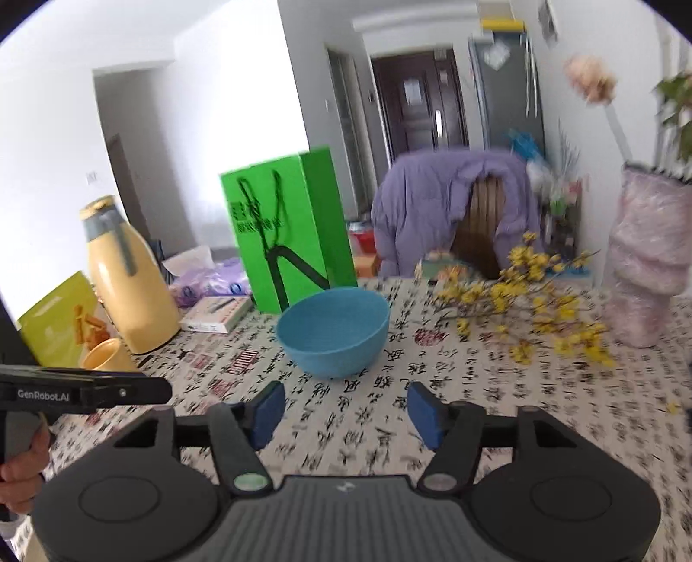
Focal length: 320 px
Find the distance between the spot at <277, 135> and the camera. 99.7 inches
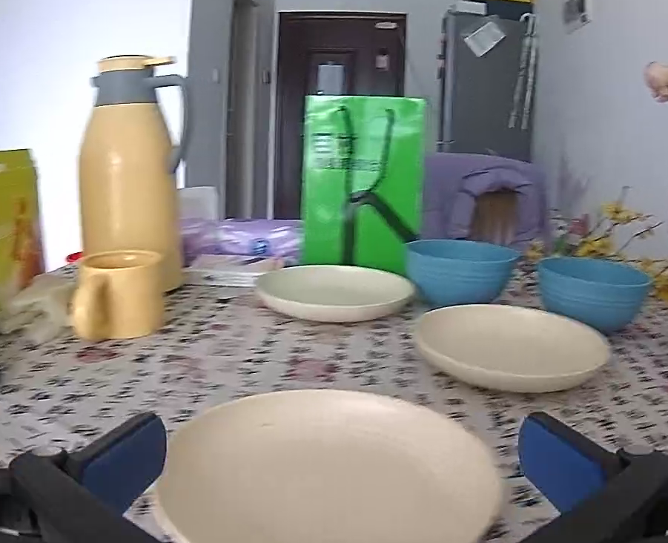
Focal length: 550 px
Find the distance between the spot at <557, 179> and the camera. 107.1 inches
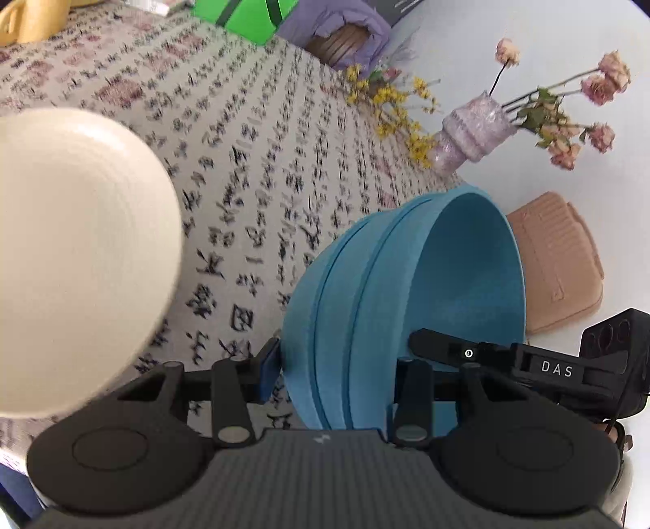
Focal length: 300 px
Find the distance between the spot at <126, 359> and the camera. 4.7 inches
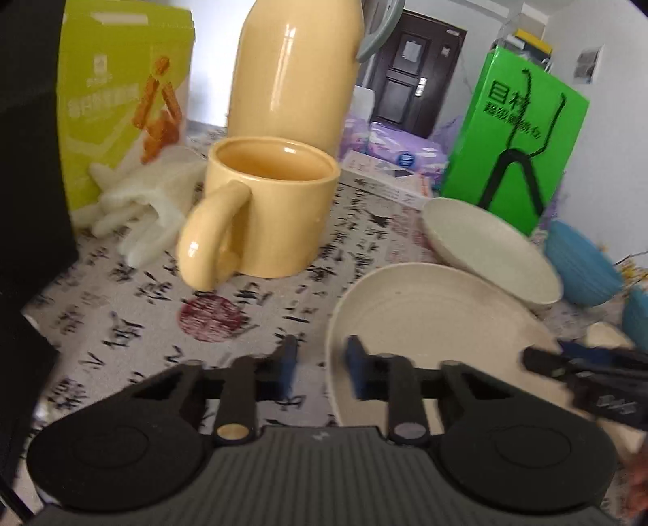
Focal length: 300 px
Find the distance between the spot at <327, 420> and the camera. 5.7 inches
